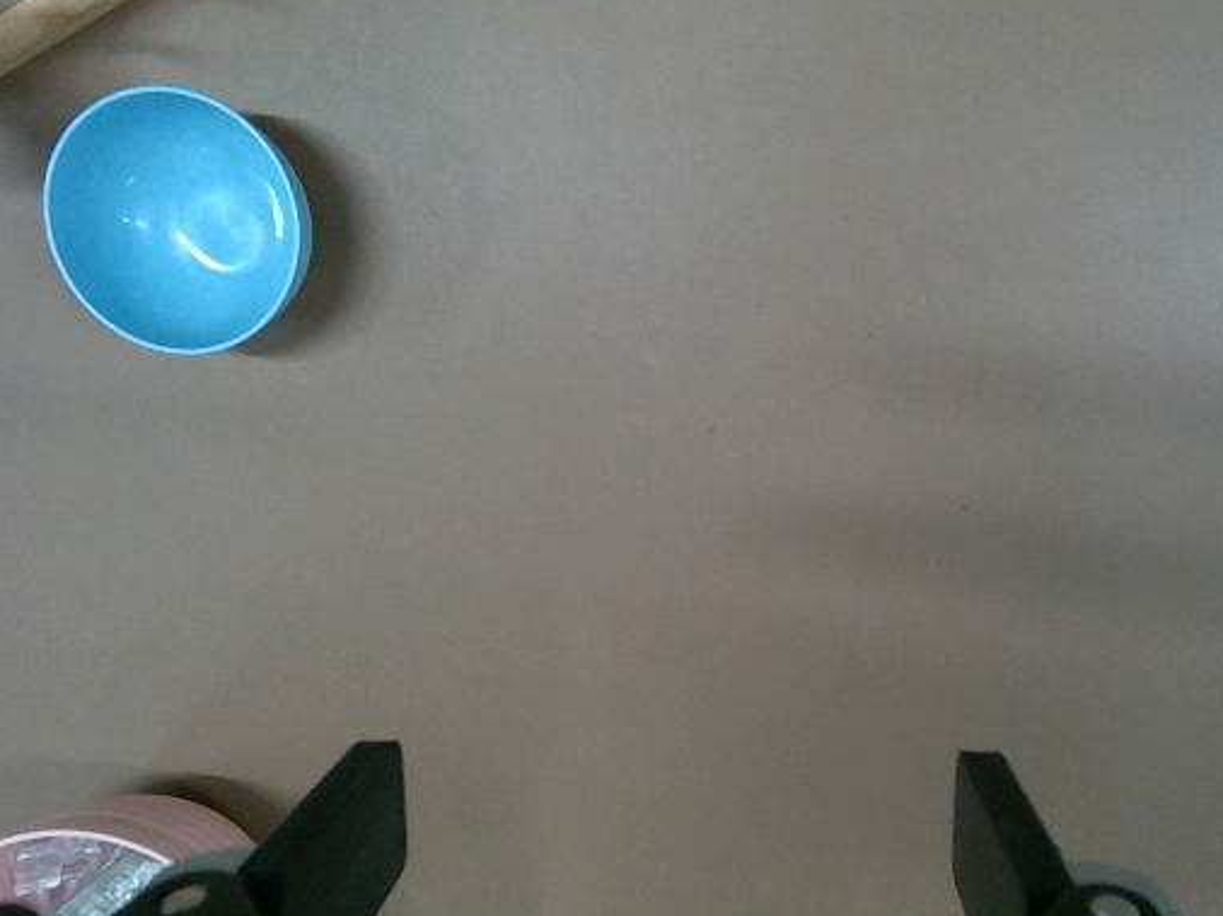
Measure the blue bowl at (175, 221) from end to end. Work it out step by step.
Actual size ~ 13.0 cm
Opposite edges: (86, 305), (259, 133)
Size in the image = sqrt((259 - 86)**2 + (305 - 133)**2) = 244 px
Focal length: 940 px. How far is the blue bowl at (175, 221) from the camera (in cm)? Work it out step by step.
Depth = focal length * actual size / size in the image = 940 * 13.0 / 244 = 50.1 cm
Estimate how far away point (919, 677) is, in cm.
58.2
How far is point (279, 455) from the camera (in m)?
0.559
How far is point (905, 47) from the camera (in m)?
0.505
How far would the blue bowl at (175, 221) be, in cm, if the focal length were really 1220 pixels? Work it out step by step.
Depth = focal length * actual size / size in the image = 1220 * 13.0 / 244 = 65.0 cm
